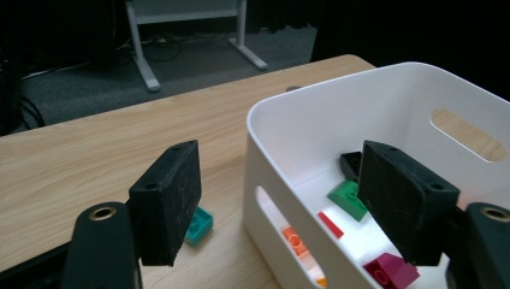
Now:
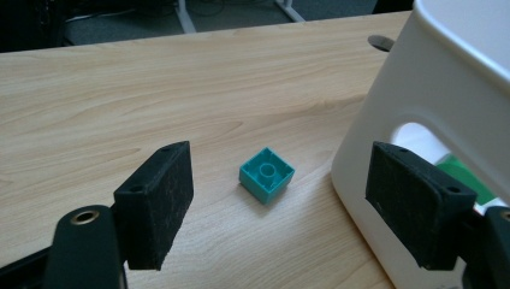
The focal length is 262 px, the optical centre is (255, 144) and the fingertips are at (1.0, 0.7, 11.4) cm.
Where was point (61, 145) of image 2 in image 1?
[23, 221]
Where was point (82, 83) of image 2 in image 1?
[39, 163]
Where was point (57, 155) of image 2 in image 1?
[19, 231]
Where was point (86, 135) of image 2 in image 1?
[44, 210]
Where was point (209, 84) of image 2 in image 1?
[151, 150]
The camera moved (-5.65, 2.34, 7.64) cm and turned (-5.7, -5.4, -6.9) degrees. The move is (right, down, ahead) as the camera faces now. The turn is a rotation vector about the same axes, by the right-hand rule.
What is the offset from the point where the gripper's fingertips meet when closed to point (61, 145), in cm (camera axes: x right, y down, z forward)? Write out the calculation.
Same point in image 1: (23, 221)
Lens distortion: small
Without the rotation = (23, 221) rotated by (5.7, 5.4, 6.9) degrees = (62, 165)
Disparity in y = 165 − 145 = 20 px
Pixels from centre = 165 − 144 = 21 px
Depth = (focal length × move down − pixels from centre × move ahead) ÷ disparity = (262 × 2.34 − 21 × 7.64) ÷ 20 = (613.08 − 160.44) ÷ 20 = 452.64 ÷ 20 = 22.6 cm
Right of the camera ≈ -16.9 cm
Down from the camera ≈ 0.0 cm
Offset = (right, down, depth) − fingertips = (-16.9, 0.0, 22.6) − (1.0, 0.7, 11.4) = (-17.9, -0.7, 11.2) cm
Between the fingers? no
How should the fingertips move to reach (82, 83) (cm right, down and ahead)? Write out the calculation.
Same point in image 1: (39, 163)
Lens distortion: small
Without the rotation = (39, 163) rotated by (5.7, 5.4, 6.9) degrees = (78, 114)
Disparity in y = 114 − 83 = 31 px
Pixels from centre = 114 − 144 = -30 px
Depth = (focal length × move down − pixels from centre × move ahead) ÷ disparity = (262 × 2.34 − (-30) × 7.64) ÷ 31 = (613.08 − (-229.2)) ÷ 31 = 842.28 ÷ 31 = 27.2 cm
Right of the camera ≈ -18.2 cm
Down from the camera ≈ -6.4 cm
Offset = (right, down, depth) − fingertips = (-18.2, -6.4, 27.2) − (1.0, 0.7, 11.4) = (-19.2, -7.1, 15.8) cm
Between the fingers? no
